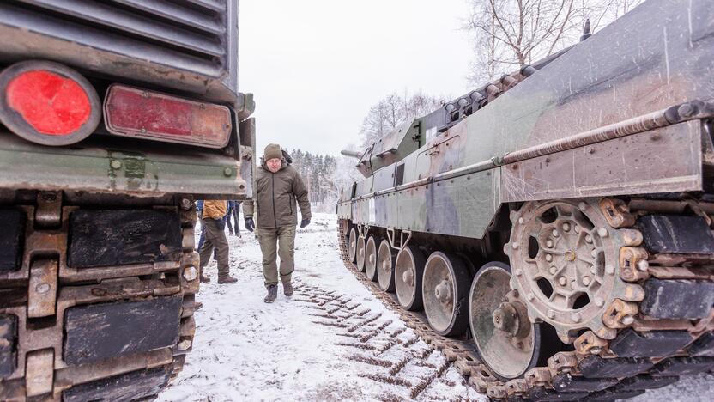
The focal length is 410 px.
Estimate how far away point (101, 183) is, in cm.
154.1
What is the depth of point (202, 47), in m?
1.654
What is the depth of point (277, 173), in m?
4.853
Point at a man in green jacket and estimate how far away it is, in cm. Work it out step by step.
Location: (277, 217)
Edges: (272, 301), (277, 145)
Apparent size = √((277 - 272)² + (301 - 145)²) = 156 px
Actual size ≈ 183.9 cm
Depth = focal length × actual size / apparent size = 410 × 183.9 / 156 = 483.3 cm
